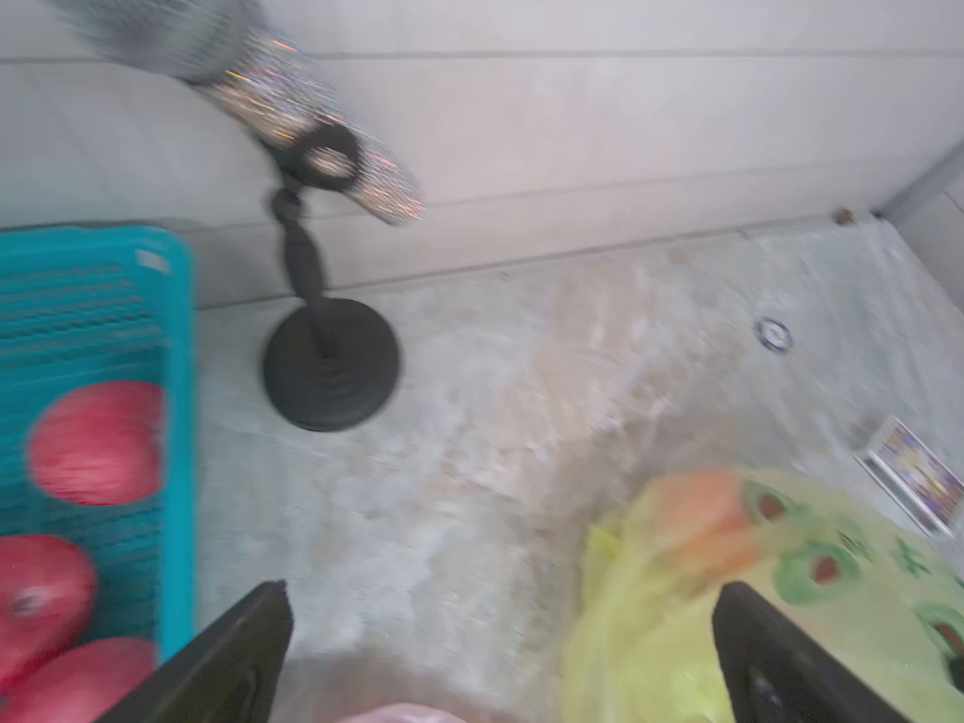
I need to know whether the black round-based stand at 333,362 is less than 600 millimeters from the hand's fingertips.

Yes

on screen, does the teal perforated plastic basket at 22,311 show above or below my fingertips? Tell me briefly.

The teal perforated plastic basket at 22,311 appears above the fingertips in the photo.

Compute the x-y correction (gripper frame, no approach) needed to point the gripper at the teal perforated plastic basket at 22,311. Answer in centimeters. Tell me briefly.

Shift 31.6 centimeters left and 2.7 centimeters down.

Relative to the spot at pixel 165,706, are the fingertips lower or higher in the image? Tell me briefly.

In the image, the fingertips appear higher than the spot at pixel 165,706.

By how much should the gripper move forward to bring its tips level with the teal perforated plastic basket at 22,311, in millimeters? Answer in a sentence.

Along the tool axis, the teal perforated plastic basket at 22,311 sits beyond the tool tip by 206 millimeters.

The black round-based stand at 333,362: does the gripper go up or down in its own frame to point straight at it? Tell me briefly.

Shift down.

